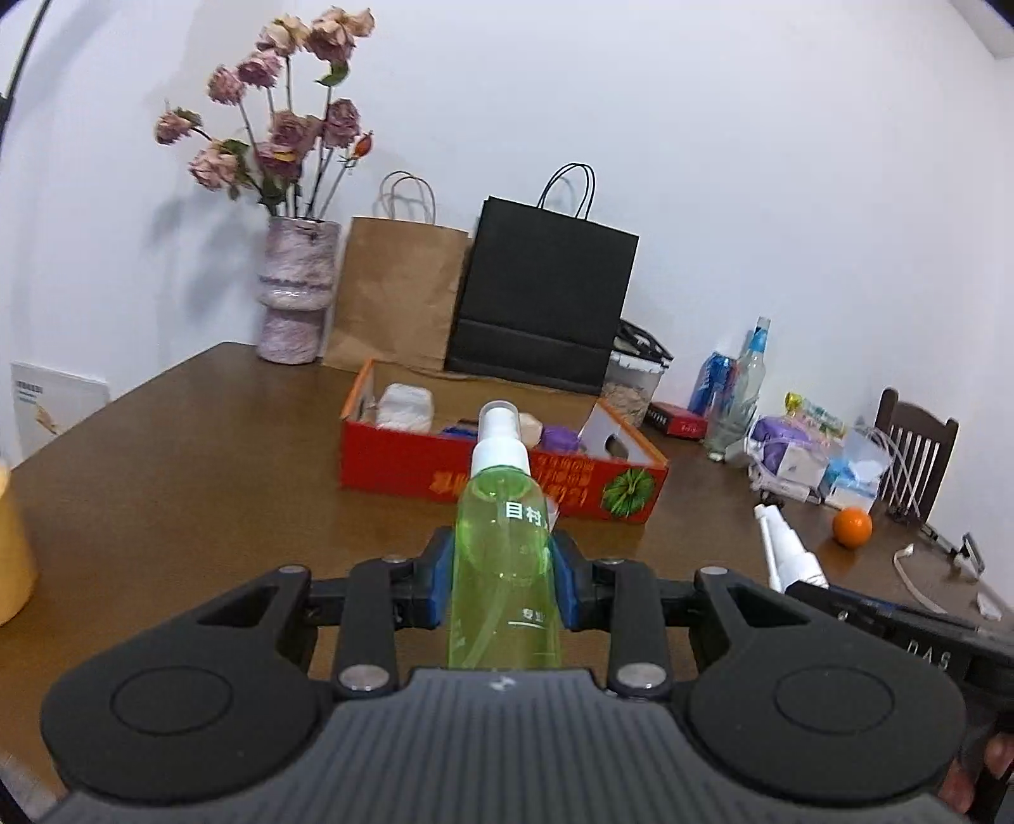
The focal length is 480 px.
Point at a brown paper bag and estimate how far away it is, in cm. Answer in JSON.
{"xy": [395, 291], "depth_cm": 74.0}
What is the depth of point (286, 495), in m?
0.387
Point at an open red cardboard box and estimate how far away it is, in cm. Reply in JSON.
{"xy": [407, 459], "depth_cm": 41.8}
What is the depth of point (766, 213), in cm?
79.2
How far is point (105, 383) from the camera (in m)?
0.791
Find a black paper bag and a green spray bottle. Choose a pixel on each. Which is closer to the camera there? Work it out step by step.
Black paper bag: pixel (538, 298), depth ≈ 72.3 cm
Green spray bottle: pixel (504, 570), depth ≈ 12.7 cm
Comparison: 12.7 < 72.3
Closer: green spray bottle
